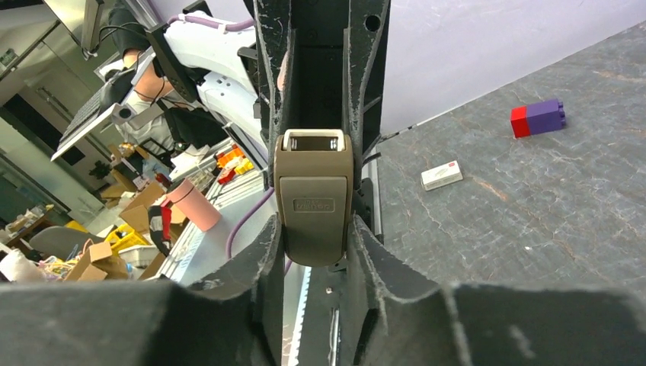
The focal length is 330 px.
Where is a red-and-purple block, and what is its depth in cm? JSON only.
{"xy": [537, 117], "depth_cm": 44.7}
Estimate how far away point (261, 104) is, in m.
0.195
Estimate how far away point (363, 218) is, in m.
0.500
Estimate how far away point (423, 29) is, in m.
0.640
